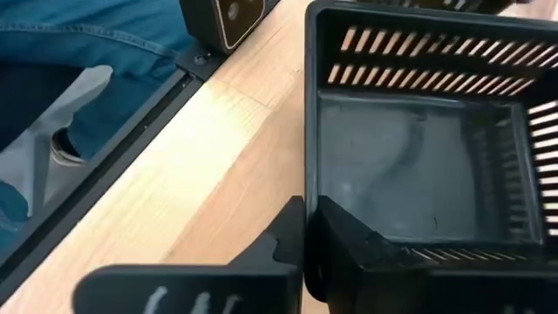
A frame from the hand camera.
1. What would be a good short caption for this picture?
Gripper beside a black basket on a wooden table
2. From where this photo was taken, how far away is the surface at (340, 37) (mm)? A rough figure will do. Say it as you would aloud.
one hundred twenty-nine millimetres
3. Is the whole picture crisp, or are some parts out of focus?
Some parts are out of focus, including the gripper at the bottom edge.
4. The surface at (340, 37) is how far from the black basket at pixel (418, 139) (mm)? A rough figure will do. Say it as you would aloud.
seventy-six millimetres
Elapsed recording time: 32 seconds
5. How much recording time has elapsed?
32 seconds
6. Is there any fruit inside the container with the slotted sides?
No, there is no fruit in it.
